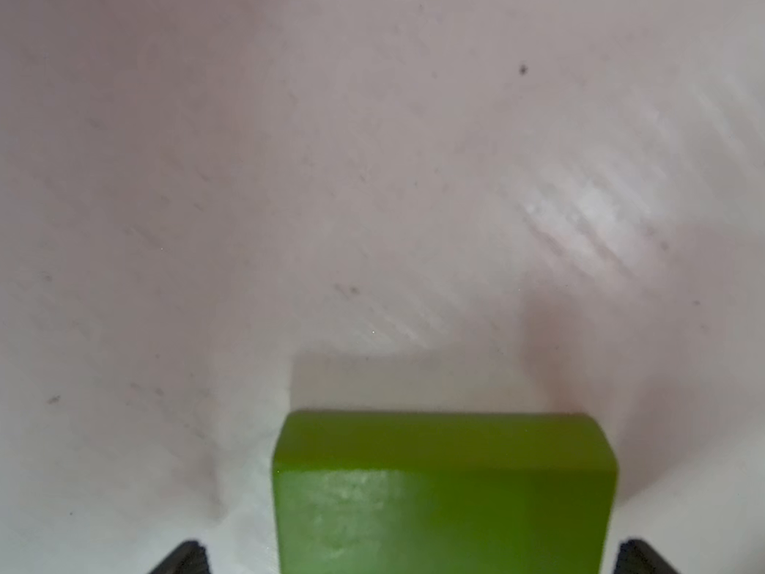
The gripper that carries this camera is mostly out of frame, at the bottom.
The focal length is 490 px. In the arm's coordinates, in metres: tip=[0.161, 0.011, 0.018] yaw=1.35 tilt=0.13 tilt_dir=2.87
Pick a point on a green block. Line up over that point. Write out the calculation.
Green block: pixel (420, 503)
Spot straight below the gripper: (424, 568)
Gap right in the picture: about -0.001 m
Gap up in the picture: about 0.017 m
Picture right, in the arm's axes = (cos(yaw), sin(yaw)) = (cos(1.35), sin(1.35)) = (0.219, 0.976)
Picture up, in the arm's axes = (-sin(yaw), cos(yaw)) = (-0.976, 0.219)
Move = gap right * picture right + gap up * picture up = -0.001 * (0.219, 0.976) + 0.017 * (-0.976, 0.219) = (-0.017, 0.003) m
Target = tip + move = (0.161, 0.011) + (-0.017, 0.003) = (0.144, 0.014) m
Length of the move = sqrt((-0.017)^2 + 0.003^2) = 0.017 m
Lined up already (within 0.02 m)? 0.017 < 0.02, so yes
